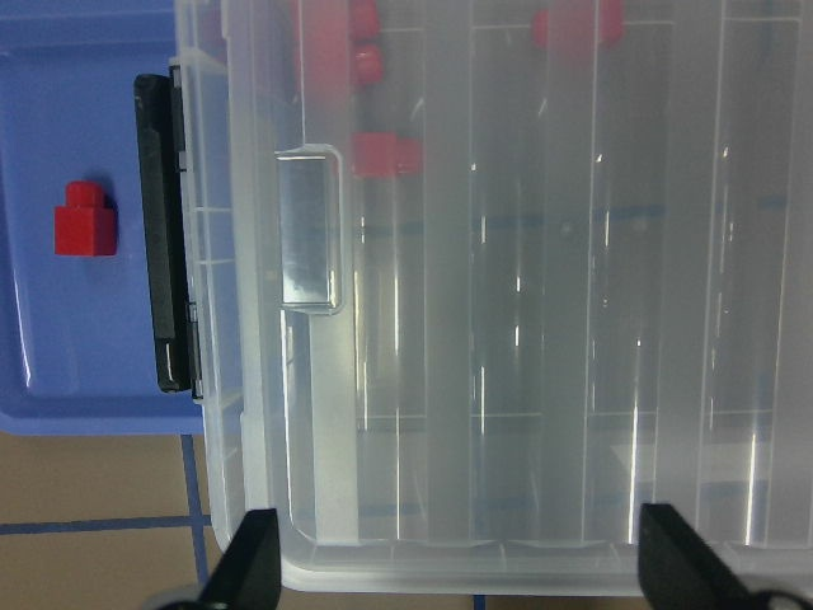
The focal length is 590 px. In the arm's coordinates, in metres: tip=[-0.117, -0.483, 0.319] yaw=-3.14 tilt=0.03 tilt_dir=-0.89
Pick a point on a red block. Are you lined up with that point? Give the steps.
Red block: at (83, 221)
Where the gripper would land: (435, 341)
Gap right in the image ≈ -0.268 m
Gap up in the image ≈ 0.101 m
Image right, in the arm's axes = (cos(yaw), sin(yaw)) = (cos(-3.14), sin(-3.14)) = (-1.000, -0.002)
Image up, in the arm's axes = (-sin(yaw), cos(yaw)) = (0.002, -1.000)
Move = gap right × image right + gap up × image up = -0.268 × (-1.000, -0.002) + 0.101 × (0.002, -1.000) = (0.268, -0.100) m
New position = tip + move = (-0.117, -0.483) + (0.268, -0.100) = (0.151, -0.583) m
Distance to move = √(0.268² + (-0.100)²) = 0.286 m
Lined up (within 0.02 m)? 0.286 ≥ 0.02, so no
